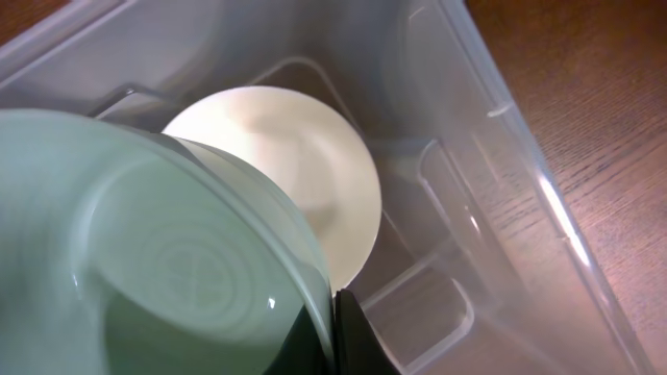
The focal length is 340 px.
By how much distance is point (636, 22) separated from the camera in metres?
0.256

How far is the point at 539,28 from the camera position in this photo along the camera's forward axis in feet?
0.802

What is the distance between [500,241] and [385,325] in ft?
0.362

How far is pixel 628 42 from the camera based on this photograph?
25.7 centimetres

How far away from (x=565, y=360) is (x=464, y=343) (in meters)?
0.099

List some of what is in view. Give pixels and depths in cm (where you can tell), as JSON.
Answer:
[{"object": "cream bowl", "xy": [302, 167], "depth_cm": 20.8}, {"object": "mint green bowl", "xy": [134, 261]}, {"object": "container wall", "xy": [500, 156], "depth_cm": 25.2}]

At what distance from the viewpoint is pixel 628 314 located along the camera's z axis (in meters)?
0.290

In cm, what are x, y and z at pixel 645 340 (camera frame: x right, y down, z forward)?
(27.5, 13.4, 29.7)

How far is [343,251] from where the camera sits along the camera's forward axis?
0.688ft

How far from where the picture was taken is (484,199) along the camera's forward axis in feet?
0.835

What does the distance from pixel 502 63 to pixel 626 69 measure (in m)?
0.106

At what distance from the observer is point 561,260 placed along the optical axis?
272 mm

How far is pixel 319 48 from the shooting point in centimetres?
22.1

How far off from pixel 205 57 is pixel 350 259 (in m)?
0.156

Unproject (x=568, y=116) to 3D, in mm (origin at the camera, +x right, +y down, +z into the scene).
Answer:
(179, -56, 257)

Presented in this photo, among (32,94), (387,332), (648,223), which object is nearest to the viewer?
(32,94)

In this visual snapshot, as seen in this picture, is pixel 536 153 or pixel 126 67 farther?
pixel 536 153

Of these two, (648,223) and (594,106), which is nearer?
(594,106)
